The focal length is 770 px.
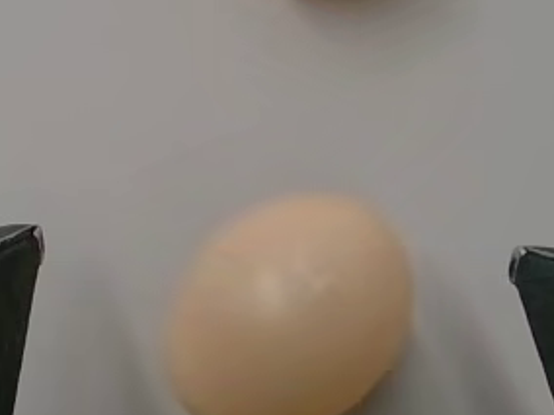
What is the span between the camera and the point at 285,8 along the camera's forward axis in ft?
0.562

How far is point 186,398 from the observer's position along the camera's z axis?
0.399 feet

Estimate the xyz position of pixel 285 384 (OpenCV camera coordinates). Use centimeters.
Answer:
(0.1, 2.6, 11.5)

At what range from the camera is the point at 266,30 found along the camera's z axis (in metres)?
0.169

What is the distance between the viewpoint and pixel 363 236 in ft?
0.407

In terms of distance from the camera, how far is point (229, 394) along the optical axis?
0.380 ft

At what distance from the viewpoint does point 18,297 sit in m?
0.089

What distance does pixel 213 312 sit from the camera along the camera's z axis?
0.116 meters

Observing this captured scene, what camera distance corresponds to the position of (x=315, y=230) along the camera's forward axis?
12.2 centimetres

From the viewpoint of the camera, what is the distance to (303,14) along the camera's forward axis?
17.2cm
